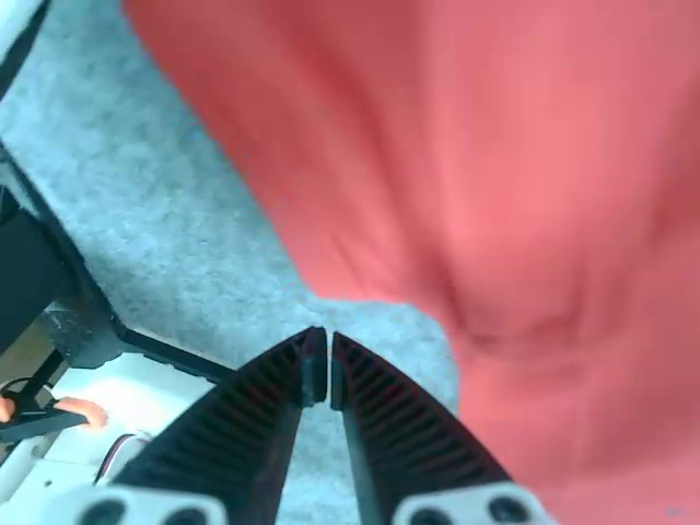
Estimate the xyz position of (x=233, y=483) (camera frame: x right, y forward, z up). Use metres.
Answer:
(-0.021, 0.081, -0.036)

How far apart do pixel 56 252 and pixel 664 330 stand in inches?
8.79

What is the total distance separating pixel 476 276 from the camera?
0.552ft

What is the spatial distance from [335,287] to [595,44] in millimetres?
109

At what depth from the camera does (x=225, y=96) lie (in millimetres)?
142

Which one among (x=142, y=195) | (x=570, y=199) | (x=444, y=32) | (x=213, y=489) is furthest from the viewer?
(x=142, y=195)

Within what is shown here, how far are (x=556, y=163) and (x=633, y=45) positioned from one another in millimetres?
34

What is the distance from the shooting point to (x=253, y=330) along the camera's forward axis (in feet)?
0.671

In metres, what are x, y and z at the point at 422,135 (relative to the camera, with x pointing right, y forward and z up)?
(0.018, 0.140, 0.036)

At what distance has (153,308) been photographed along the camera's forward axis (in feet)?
0.673

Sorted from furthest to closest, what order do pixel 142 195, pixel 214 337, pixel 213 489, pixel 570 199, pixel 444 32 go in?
1. pixel 214 337
2. pixel 142 195
3. pixel 570 199
4. pixel 444 32
5. pixel 213 489

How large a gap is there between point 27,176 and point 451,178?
0.466 feet

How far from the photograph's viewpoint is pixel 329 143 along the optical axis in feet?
0.480

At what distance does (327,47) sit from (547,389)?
153 mm

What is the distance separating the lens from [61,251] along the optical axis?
0.619 ft

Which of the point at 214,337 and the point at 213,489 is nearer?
the point at 213,489

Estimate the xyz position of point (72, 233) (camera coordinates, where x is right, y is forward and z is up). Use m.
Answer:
(-0.106, 0.182, 0.011)

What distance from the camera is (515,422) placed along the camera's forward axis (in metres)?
0.215

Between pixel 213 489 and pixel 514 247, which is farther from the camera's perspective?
pixel 514 247

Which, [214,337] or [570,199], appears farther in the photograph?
[214,337]

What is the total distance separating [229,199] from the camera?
0.538 feet

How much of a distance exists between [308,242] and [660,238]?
110mm

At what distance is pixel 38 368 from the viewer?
0.761 feet
